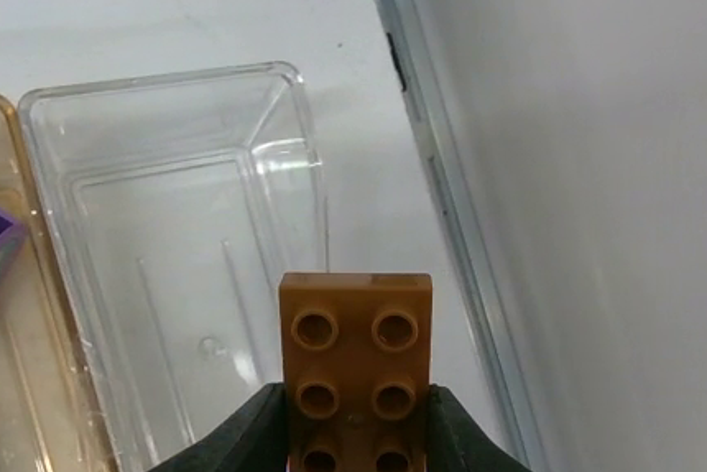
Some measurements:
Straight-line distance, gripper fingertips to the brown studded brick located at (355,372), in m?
0.017 m
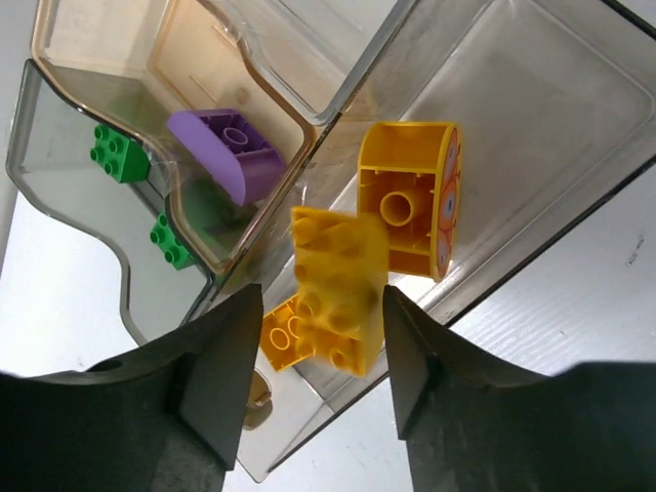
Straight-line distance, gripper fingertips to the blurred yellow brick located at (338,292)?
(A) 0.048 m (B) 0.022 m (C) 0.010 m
C
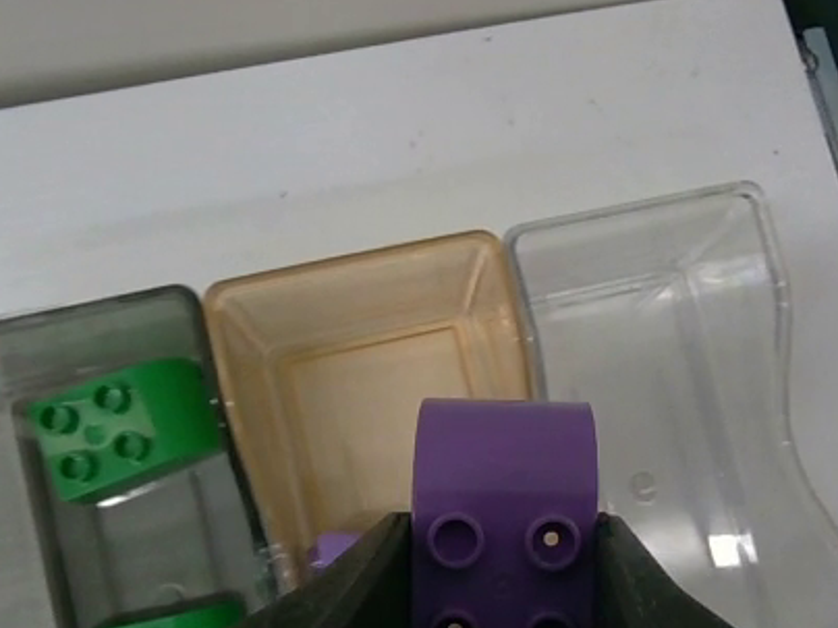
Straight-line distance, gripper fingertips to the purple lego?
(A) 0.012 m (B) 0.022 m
A
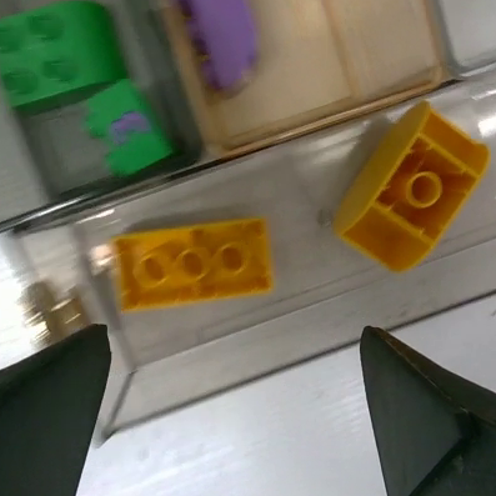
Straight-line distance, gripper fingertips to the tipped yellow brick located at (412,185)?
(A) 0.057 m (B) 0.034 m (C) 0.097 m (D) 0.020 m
C
